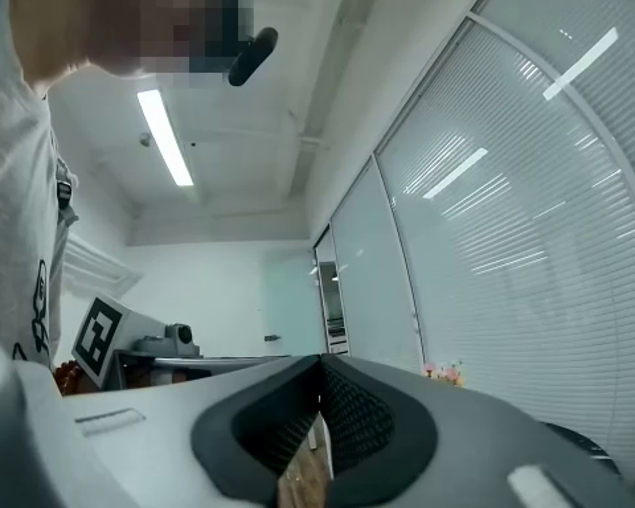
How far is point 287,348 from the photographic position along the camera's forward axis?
2.889m

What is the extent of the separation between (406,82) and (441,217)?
2.996 ft

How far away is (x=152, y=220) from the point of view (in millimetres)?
2997

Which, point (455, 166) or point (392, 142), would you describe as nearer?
point (455, 166)

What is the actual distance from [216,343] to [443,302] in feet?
9.862

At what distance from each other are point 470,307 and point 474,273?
161 millimetres

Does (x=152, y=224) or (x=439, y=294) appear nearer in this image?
(x=439, y=294)

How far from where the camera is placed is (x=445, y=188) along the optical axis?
87.9 centimetres

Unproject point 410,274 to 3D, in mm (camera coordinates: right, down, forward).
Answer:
(574, 125, 1154)

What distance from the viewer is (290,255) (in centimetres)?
337.3

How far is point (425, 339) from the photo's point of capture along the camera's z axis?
1.017 metres

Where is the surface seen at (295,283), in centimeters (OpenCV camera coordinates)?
(-36.0, 48.7, 323.9)

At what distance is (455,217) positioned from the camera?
0.834 meters

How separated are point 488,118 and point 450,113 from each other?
23.4cm

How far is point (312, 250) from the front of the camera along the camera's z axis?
3490mm

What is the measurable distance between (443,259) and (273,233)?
292.3 centimetres

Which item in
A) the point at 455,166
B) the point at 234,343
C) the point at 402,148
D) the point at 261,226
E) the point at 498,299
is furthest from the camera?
the point at 261,226

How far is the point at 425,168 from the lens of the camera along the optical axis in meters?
0.993

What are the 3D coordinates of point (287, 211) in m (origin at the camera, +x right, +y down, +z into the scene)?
(-0.554, -0.799, 3.653)

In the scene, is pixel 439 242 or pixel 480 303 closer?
pixel 480 303

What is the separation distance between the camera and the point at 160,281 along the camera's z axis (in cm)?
275.7

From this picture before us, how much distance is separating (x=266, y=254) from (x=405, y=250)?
252.5 centimetres

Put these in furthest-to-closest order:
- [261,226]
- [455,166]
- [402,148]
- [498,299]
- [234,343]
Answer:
[261,226]
[234,343]
[402,148]
[455,166]
[498,299]
